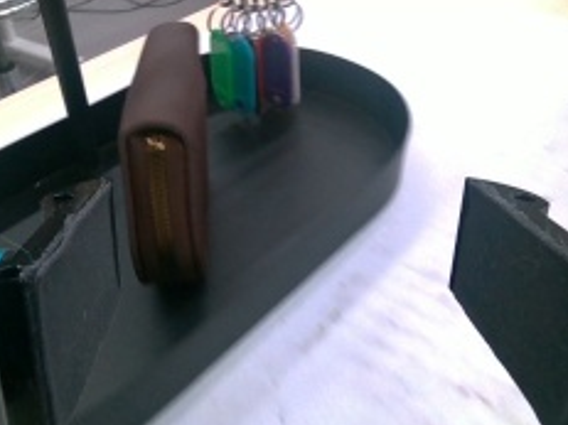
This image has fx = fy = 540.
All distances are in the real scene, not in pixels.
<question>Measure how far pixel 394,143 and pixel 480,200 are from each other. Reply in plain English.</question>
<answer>18.9 centimeters</answer>
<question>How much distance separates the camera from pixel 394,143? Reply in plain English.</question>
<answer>It's about 29.3 centimeters away.</answer>
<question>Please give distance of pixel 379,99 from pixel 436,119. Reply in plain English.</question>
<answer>Close to 4.6 centimeters.</answer>
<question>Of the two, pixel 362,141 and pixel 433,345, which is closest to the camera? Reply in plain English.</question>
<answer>Pixel 433,345, I think.</answer>
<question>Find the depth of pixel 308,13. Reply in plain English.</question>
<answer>Pixel 308,13 sits about 45.6 centimeters away.</answer>
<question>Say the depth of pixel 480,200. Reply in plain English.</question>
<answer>The depth is 10.8 centimeters.</answer>
